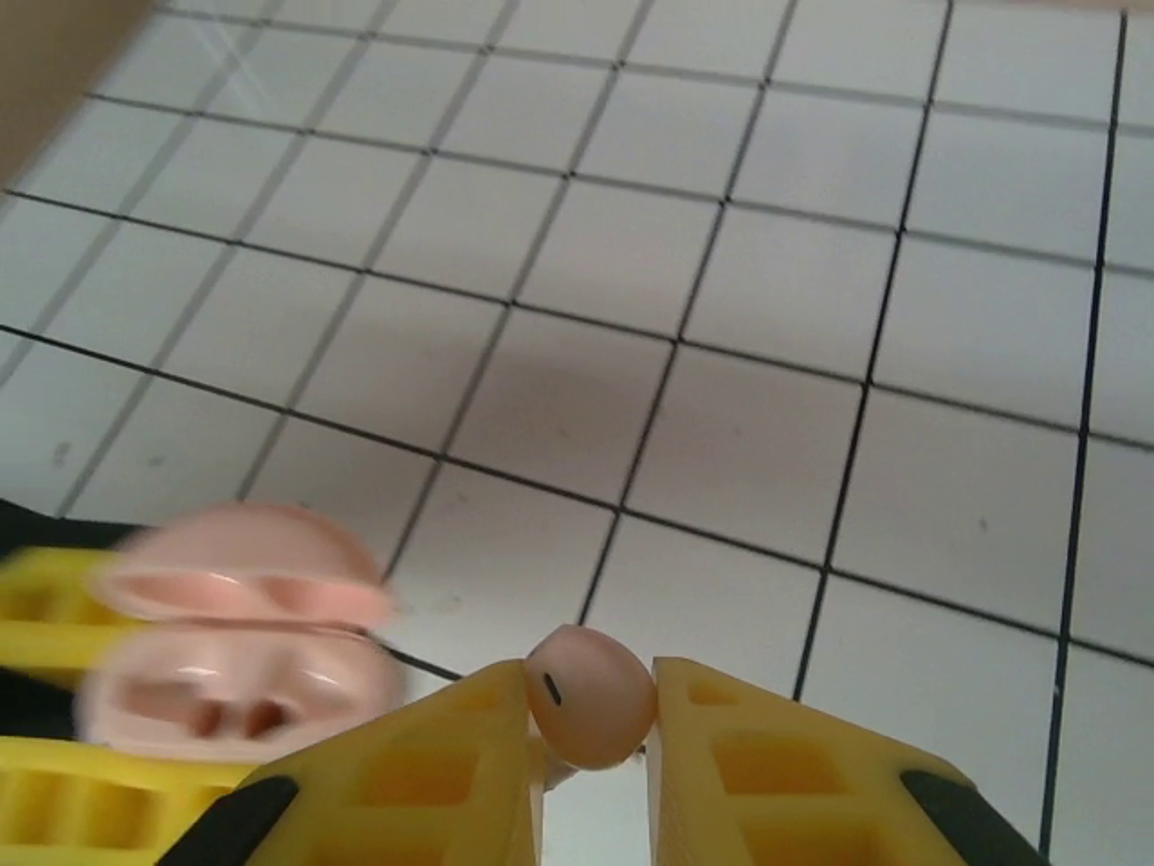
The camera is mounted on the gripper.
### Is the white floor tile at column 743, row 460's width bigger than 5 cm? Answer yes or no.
yes

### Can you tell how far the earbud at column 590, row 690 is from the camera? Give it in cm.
8.0

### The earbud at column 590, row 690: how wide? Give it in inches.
0.5

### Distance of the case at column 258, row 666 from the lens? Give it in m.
0.120

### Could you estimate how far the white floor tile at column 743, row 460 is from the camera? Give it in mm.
353

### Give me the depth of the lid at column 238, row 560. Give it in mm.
114

